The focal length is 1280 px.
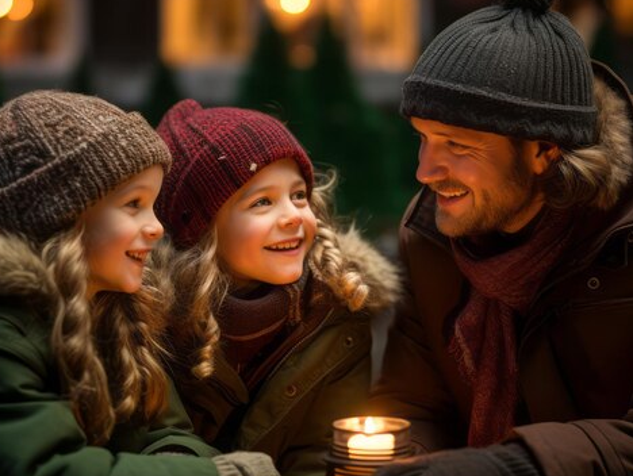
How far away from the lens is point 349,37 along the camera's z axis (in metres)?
10.1

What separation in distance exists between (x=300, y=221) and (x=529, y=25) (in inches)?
33.6

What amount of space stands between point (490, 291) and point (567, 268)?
9.0 inches

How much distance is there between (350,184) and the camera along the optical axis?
785cm

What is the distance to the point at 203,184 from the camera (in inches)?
145

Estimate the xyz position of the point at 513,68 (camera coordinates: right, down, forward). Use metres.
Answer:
(0.53, -0.45, 3.43)

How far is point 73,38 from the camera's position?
33.6ft

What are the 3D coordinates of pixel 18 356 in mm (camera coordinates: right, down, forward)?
(-684, 271, 2928)

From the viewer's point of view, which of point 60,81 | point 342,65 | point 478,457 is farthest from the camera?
point 60,81

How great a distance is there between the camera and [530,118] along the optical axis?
11.3 feet

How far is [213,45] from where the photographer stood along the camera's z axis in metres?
10.4

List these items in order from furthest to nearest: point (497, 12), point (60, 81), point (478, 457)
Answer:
point (60, 81)
point (497, 12)
point (478, 457)

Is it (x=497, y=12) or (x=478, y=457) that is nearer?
(x=478, y=457)

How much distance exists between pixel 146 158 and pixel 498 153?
3.24 feet

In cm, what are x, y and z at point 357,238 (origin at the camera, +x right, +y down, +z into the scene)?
(13, 0, 397)

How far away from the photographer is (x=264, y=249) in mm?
3674

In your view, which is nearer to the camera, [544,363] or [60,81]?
[544,363]

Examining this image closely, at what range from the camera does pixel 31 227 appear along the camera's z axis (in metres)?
3.10

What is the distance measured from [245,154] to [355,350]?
673mm

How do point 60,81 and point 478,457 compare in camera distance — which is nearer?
point 478,457

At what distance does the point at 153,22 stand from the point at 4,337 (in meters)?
7.45

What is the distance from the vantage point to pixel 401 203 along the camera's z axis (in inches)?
308

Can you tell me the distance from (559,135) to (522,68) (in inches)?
8.1
